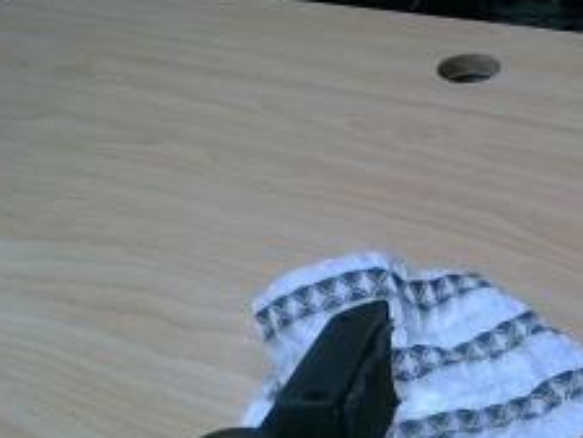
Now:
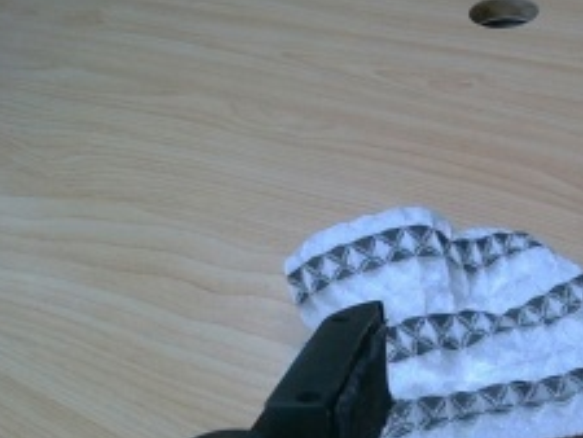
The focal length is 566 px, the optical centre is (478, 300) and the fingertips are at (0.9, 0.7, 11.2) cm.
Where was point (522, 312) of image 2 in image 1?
[470, 346]
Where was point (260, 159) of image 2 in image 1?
[235, 204]
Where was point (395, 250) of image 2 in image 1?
[353, 291]
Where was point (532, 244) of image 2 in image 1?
[482, 284]
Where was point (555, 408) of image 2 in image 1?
[494, 433]
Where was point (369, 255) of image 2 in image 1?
[330, 295]
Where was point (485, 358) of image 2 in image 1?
[434, 389]
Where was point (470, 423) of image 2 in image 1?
out of view
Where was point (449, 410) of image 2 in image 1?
[397, 436]
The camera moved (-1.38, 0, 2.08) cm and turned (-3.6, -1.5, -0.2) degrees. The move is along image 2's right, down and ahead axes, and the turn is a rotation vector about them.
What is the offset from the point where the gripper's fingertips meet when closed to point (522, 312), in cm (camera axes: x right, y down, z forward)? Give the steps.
In image 1: (470, 346)
Lens distortion: small
Without the rotation = (470, 346) rotated by (3.6, 1.5, 0.2) degrees = (485, 310)
Parallax in x = 485 - 522 = -37 px
Pixels from centre = 485 - 478 = 7 px
Depth = (focal length · move right - pixels from centre · move ahead) / parallax = (566 · (-1.38) - 7 · 2.08) / (-37) = (-781.08 - 14.56) / (-37) = -795.64 / (-37) = 21.5 cm
Right of the camera = (x - centre x) · depth / focal length = (522 - 478) · 21.5 / 566 = 1.7 cm
Down from the camera = (y - centre y) · depth / focal length = (312 - 300) · 21.5 / 566 = 0.5 cm
Offset = (right, down, depth) - fingertips = (1.7, 0.5, 21.5) - (0.9, 0.7, 11.2) = (0.8, -0.2, 10.3) cm
Between the fingers? no
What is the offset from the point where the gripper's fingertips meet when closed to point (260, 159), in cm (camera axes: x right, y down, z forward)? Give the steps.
In image 1: (235, 204)
Lens distortion: small
Without the rotation = (235, 204) rotated by (3.6, 1.5, 0.2) degrees = (250, 167)
Parallax in x = 250 - 260 = -10 px
Pixels from centre = 250 - 478 = -228 px
Depth = (focal length · move right - pixels from centre · move ahead) / parallax = (566 · (-1.38) - (-228) · 2.08) / (-10) = (-781.08 - (-474.24)) / (-10) = -306.84 / (-10) = 30.7 cm
Right of the camera = (x - centre x) · depth / focal length = (260 - 478) · 30.7 / 566 = -11.8 cm
Down from the camera = (y - centre y) · depth / focal length = (159 - 300) · 30.7 / 566 = -7.6 cm
Offset = (right, down, depth) - fingertips = (-11.8, -7.6, 30.7) - (0.9, 0.7, 11.2) = (-12.7, -8.3, 19.5) cm
Between the fingers? no
